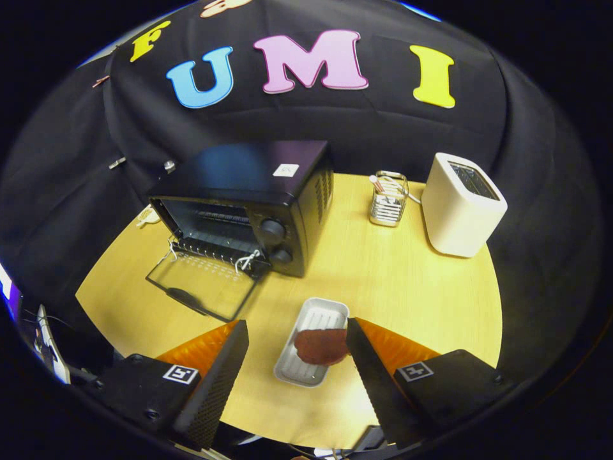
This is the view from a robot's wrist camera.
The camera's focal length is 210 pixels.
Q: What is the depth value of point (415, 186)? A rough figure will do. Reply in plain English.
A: Its depth is about 566 millimeters.
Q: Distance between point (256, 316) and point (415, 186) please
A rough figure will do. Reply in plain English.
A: ~582 millimeters
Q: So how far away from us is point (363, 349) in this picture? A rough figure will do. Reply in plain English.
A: Depth: 101 millimeters.
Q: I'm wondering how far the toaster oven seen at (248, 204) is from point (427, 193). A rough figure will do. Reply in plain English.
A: ~431 millimeters
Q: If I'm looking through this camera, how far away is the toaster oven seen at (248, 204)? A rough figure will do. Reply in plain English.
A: 267 millimeters or so.
